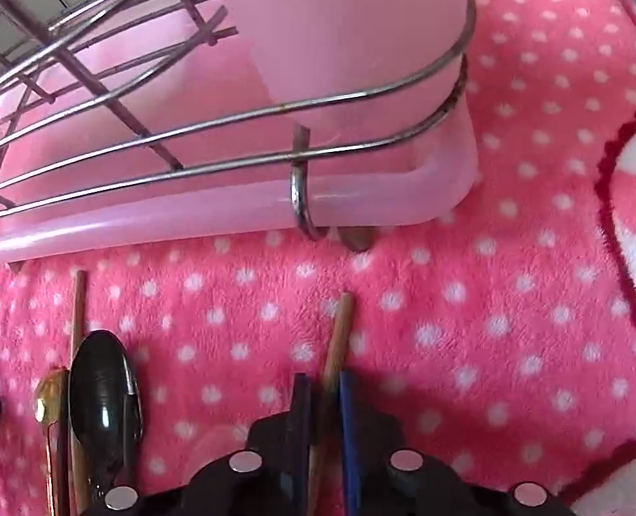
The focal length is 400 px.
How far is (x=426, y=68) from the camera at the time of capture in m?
0.081

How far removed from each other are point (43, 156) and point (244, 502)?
0.724 feet

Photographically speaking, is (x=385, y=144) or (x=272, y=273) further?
(x=272, y=273)

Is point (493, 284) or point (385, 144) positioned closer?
point (385, 144)

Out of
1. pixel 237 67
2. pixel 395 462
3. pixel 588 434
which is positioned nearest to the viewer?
pixel 395 462

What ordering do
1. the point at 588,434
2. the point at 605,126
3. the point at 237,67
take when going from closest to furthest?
the point at 588,434 → the point at 605,126 → the point at 237,67

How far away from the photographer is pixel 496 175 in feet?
0.442

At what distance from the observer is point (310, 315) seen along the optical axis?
13.5cm

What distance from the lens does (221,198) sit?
116 mm

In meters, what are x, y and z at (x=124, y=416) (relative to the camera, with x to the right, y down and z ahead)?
(-0.073, 0.059, 0.131)

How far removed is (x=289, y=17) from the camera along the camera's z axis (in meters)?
0.070

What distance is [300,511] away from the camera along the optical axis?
65 millimetres

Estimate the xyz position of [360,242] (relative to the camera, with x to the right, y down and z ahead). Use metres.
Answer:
(0.015, -0.005, 0.138)

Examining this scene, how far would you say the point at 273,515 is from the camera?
0.210ft

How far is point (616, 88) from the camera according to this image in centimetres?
12.7

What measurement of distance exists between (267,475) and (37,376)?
15.1cm

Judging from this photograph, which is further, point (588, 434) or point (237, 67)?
point (237, 67)

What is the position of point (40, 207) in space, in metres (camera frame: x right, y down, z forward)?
(-0.111, -0.022, 0.134)

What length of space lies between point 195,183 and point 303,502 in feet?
0.315

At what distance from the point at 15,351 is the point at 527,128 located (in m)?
0.262

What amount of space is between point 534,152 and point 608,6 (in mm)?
114

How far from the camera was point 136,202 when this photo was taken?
12.5 centimetres

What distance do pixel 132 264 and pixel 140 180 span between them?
55 millimetres
